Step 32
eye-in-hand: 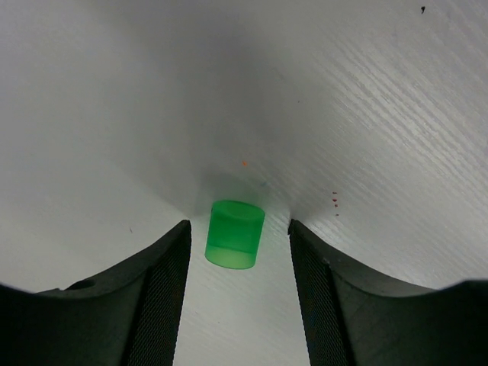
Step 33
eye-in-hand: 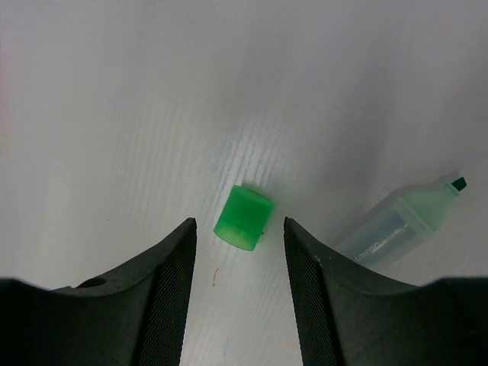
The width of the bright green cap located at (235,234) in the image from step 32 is 26 mm.
